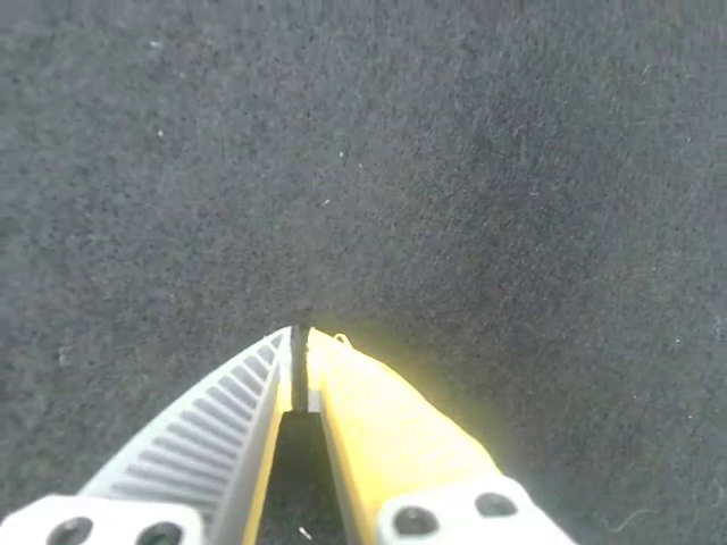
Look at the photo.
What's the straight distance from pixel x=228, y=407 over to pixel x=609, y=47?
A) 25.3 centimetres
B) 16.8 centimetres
B
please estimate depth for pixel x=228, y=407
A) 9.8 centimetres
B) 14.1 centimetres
A
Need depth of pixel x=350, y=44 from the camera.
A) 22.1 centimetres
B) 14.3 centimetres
B
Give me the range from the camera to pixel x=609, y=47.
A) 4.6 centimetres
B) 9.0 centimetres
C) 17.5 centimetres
C
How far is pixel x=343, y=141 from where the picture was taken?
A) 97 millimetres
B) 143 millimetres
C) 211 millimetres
B
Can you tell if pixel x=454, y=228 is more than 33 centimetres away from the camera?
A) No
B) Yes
A
